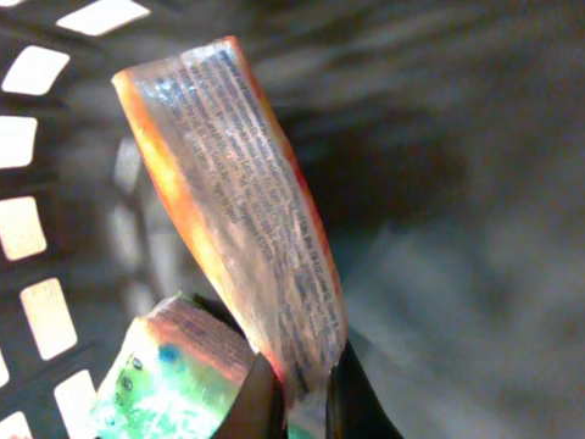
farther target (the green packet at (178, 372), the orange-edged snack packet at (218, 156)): green packet
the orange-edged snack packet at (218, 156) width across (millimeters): 26
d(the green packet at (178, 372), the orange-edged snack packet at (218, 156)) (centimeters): 7.2
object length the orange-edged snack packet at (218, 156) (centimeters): 7.2
